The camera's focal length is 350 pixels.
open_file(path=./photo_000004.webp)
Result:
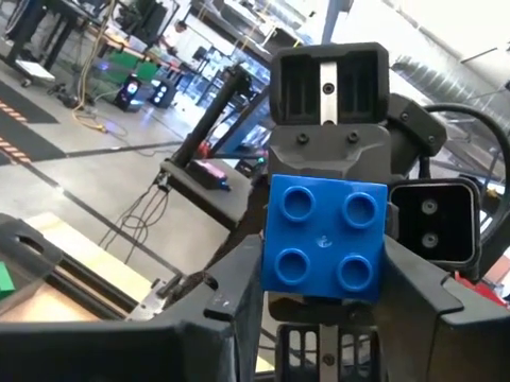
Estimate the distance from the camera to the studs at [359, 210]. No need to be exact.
about 0.1 m
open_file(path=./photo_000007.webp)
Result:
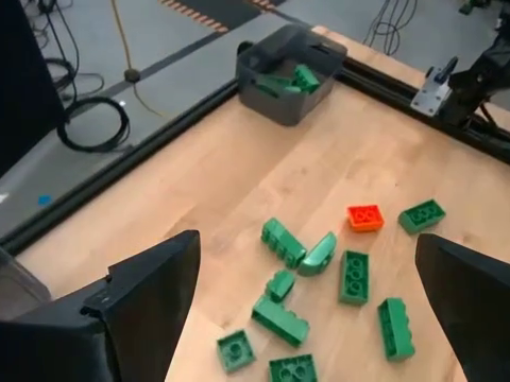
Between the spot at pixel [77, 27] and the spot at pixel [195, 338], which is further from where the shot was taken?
the spot at pixel [77, 27]
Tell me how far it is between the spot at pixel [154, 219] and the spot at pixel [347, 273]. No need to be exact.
about 0.3 m
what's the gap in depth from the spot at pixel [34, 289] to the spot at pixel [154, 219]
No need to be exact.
about 0.1 m
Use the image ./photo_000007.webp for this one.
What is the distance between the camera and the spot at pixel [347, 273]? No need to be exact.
about 0.4 m
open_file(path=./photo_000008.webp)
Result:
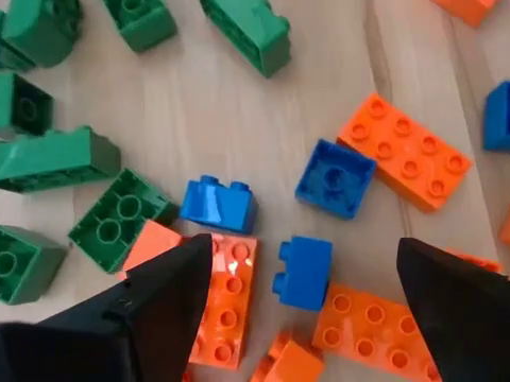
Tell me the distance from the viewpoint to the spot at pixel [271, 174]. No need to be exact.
about 0.2 m
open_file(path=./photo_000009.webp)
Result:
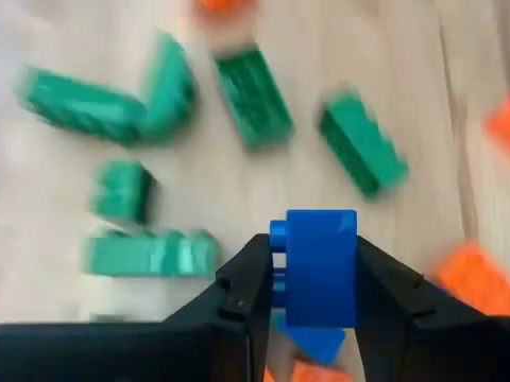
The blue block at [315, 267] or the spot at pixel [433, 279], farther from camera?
the spot at pixel [433, 279]
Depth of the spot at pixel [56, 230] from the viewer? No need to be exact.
about 0.2 m
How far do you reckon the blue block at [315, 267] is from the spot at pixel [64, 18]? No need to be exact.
about 0.3 m
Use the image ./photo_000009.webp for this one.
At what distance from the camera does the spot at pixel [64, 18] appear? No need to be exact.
about 0.3 m
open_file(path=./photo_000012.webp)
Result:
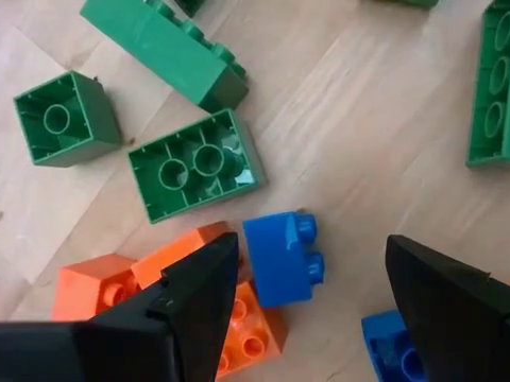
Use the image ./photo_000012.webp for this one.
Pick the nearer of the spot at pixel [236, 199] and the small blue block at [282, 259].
the small blue block at [282, 259]
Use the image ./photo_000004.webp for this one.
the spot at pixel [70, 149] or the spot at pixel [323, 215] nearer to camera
the spot at pixel [323, 215]
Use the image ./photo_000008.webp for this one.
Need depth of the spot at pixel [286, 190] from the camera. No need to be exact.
about 0.2 m
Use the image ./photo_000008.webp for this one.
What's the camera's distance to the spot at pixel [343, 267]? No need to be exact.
about 0.2 m
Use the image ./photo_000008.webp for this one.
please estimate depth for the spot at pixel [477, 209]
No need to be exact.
about 0.2 m
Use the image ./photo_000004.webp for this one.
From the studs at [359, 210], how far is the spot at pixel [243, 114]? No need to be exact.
about 1.0 m
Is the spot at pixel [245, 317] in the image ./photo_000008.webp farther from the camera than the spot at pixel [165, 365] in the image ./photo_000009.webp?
yes
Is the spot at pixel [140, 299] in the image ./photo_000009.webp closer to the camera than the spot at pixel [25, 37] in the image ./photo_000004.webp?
yes
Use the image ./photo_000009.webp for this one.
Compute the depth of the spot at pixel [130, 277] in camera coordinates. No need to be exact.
about 0.2 m
